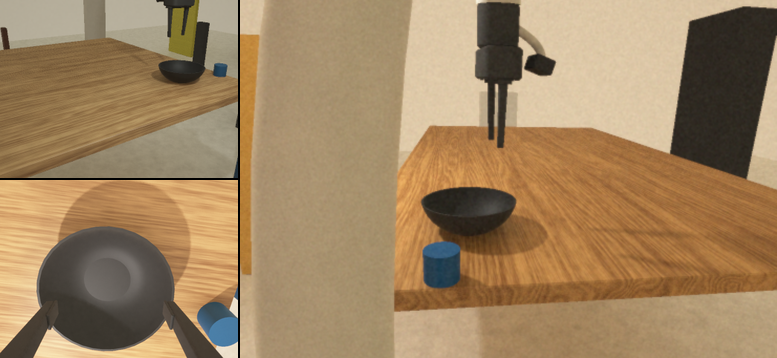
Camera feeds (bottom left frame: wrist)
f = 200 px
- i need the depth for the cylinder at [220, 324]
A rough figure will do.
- 10 in.
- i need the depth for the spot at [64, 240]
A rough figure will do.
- 8 in.
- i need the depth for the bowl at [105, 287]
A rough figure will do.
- 11 in.
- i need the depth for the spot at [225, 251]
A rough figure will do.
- 11 in.
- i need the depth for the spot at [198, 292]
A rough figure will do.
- 11 in.
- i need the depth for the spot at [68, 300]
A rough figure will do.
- 11 in.
